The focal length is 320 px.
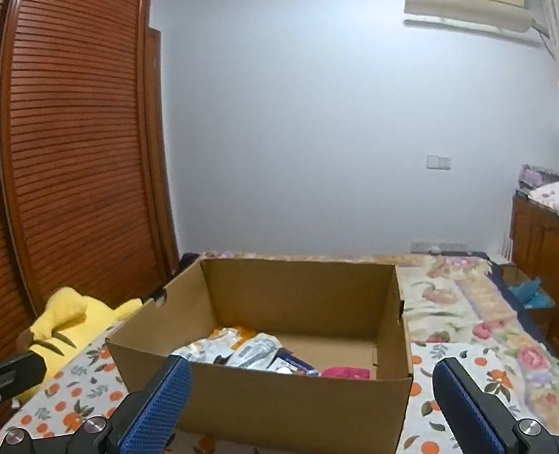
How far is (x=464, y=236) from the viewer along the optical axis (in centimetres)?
200.8

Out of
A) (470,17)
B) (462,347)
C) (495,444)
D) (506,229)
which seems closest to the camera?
(495,444)

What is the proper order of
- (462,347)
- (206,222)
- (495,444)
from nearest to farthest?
(495,444) → (462,347) → (206,222)

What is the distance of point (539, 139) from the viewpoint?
1.66 m

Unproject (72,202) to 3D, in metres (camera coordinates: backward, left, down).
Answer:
(-0.913, 0.691, -0.103)

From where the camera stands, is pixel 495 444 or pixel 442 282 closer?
pixel 495 444

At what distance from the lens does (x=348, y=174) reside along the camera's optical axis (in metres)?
2.10

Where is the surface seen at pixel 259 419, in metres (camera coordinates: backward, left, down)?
(-0.264, 0.023, 0.179)

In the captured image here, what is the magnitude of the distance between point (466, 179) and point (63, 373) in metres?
2.28

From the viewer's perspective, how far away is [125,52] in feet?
3.57

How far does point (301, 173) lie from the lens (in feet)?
7.13

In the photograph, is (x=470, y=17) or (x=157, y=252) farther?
(x=470, y=17)

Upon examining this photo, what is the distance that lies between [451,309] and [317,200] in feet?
4.41

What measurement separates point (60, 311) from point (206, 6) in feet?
7.51

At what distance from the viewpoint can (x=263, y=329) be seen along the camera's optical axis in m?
0.51

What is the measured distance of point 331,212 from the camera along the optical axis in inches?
86.58

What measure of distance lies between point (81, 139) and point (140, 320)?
890 mm

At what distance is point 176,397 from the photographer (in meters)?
0.10

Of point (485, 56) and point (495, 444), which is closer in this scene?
point (495, 444)

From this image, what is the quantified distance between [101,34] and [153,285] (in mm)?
1094

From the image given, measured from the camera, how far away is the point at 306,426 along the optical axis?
0.826ft

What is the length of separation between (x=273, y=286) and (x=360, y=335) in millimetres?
155

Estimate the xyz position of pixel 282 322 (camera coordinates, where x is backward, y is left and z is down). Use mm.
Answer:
(-494, -3, 151)
